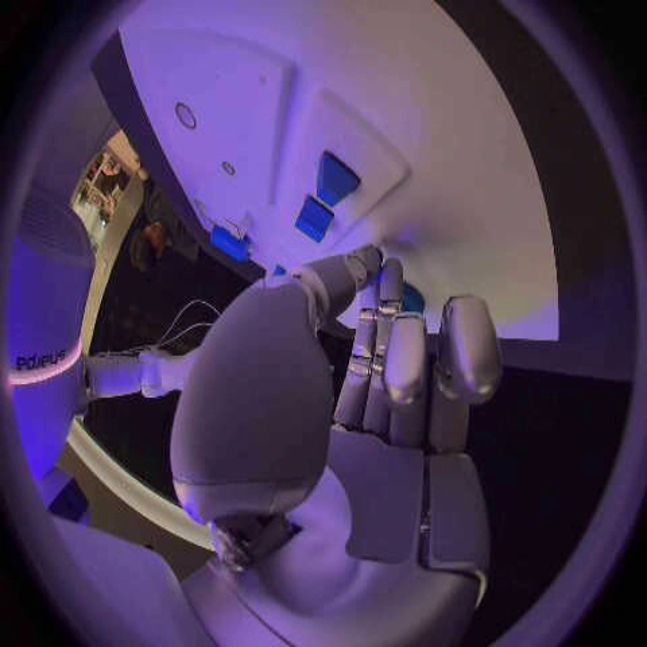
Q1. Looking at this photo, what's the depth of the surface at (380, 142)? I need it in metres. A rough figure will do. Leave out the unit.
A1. 0.07

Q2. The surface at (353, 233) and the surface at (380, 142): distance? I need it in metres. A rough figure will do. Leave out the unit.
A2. 0.07

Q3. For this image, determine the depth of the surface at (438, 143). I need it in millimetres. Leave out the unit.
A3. 55

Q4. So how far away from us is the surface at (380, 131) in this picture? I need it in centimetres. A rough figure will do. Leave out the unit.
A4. 6

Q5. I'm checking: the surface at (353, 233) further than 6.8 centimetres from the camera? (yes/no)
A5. yes

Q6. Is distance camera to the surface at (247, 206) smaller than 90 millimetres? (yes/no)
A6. no

